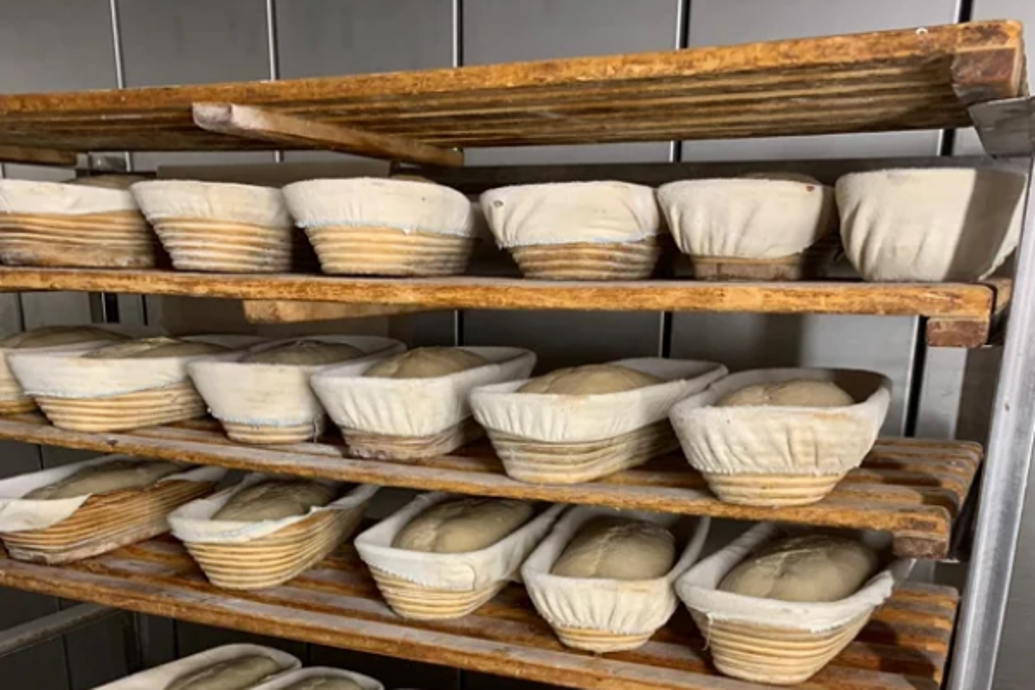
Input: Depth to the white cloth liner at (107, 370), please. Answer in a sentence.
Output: The range from the camera to the white cloth liner at (107, 370) is 1.370 meters.
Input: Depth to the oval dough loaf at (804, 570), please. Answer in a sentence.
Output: The range from the camera to the oval dough loaf at (804, 570) is 1.181 meters.
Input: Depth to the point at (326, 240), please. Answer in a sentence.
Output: The range from the camera to the point at (326, 240) is 1.243 meters.
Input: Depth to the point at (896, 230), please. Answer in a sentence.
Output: The range from the camera to the point at (896, 230) is 1.050 meters.
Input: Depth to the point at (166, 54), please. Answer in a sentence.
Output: The range from the camera to the point at (166, 54) is 1.790 meters.
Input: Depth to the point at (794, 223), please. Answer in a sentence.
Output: The range from the camera to the point at (794, 223) is 1.113 meters.
